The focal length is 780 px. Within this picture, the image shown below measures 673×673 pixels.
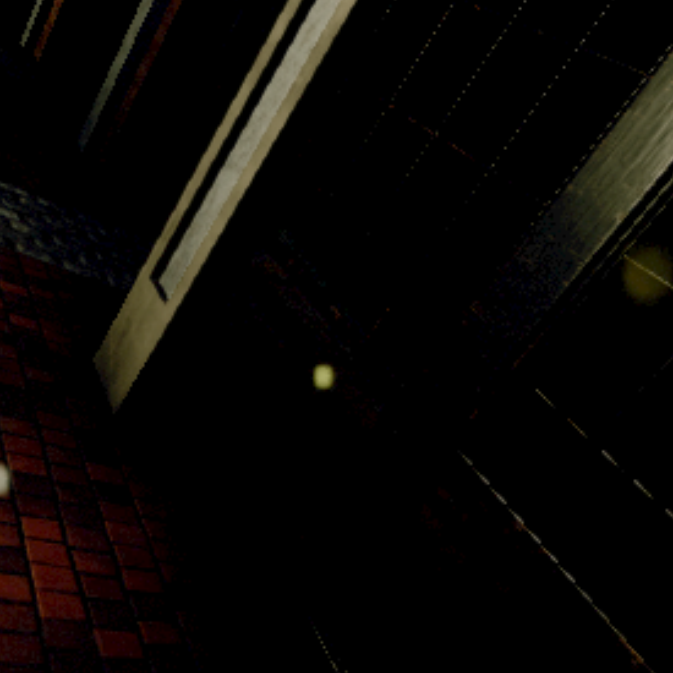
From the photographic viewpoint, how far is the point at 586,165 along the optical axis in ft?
8.03

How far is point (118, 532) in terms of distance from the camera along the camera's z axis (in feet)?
10.1

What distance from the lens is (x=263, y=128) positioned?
3691 mm

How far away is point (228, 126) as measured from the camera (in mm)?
3799

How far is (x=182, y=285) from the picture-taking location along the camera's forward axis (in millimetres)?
3704

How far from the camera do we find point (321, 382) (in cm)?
309

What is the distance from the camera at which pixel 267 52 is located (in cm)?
372
